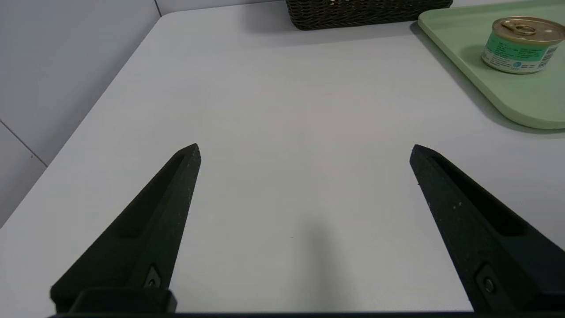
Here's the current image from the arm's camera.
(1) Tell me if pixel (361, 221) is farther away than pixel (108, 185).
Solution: No.
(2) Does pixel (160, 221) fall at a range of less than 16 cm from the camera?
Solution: Yes.
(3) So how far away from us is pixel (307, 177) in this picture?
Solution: 22.9 cm.
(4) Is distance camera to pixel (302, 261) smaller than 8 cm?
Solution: No.
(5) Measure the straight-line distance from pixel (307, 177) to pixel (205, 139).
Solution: 10.9 cm.
